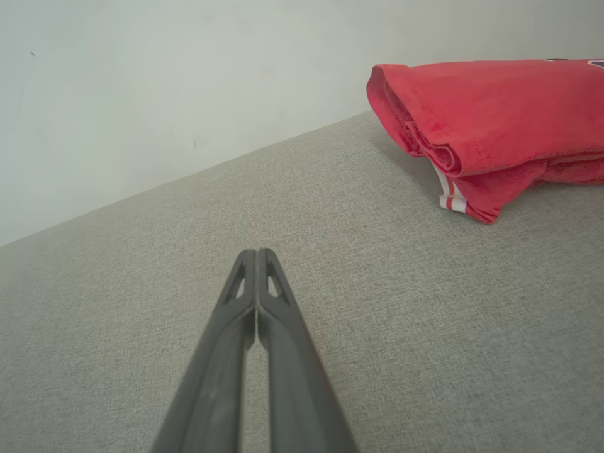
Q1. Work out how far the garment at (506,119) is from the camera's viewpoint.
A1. Roughly 202 millimeters.

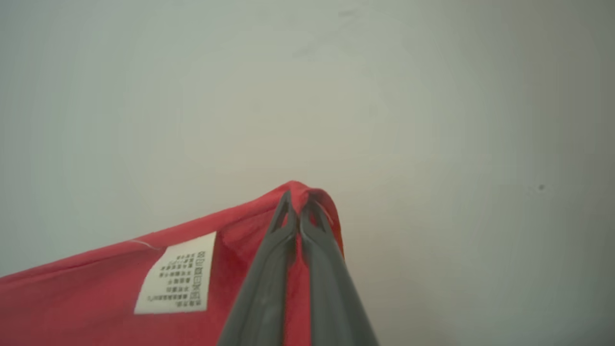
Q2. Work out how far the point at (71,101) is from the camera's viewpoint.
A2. Roughly 313 millimeters.

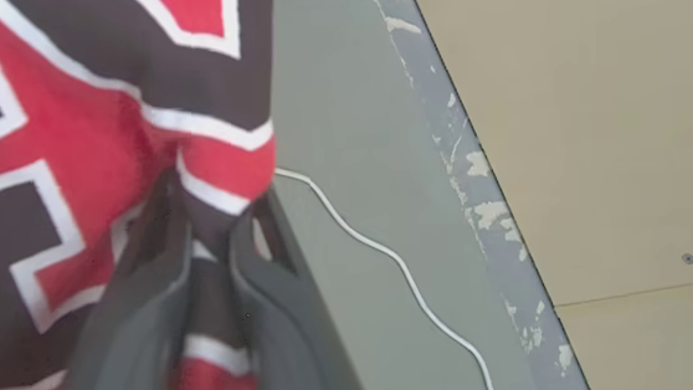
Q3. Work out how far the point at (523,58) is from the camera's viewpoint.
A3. Roughly 979 millimeters.

